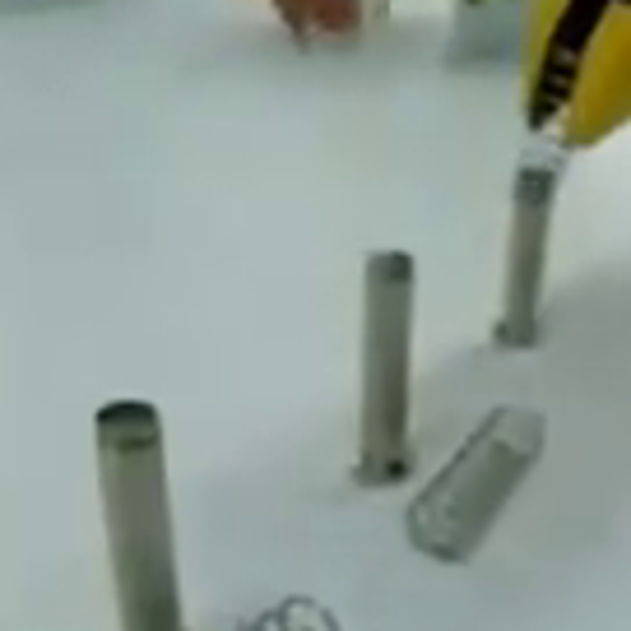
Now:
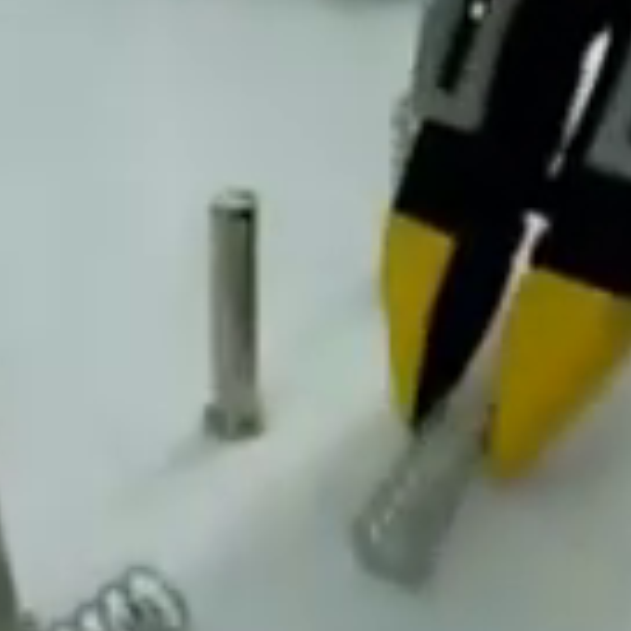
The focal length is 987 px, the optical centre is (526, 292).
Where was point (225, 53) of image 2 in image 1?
[355, 113]
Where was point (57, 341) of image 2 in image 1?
[206, 385]
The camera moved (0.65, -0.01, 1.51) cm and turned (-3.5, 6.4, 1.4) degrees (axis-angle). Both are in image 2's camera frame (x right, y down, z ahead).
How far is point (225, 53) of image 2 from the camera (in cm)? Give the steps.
Same point in image 1: (355, 113)
Lens distortion: too large to triangulate
Estimated depth ≈ 61.4 cm
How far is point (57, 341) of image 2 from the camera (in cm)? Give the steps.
Same point in image 1: (206, 385)
Lens distortion: too large to triangulate
Estimated depth ≈ 26.0 cm
